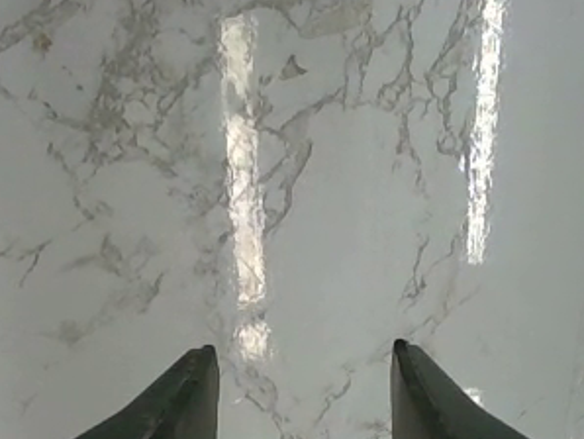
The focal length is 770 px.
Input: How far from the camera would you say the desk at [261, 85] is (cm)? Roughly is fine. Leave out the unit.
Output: 24
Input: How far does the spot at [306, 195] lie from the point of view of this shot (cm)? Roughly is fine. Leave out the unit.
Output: 26
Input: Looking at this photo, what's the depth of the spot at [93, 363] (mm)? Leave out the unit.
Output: 252
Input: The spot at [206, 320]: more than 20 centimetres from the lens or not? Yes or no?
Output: Yes
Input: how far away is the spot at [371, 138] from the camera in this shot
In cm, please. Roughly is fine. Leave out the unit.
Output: 26
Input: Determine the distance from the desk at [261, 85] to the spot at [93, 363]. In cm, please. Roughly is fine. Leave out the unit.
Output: 11
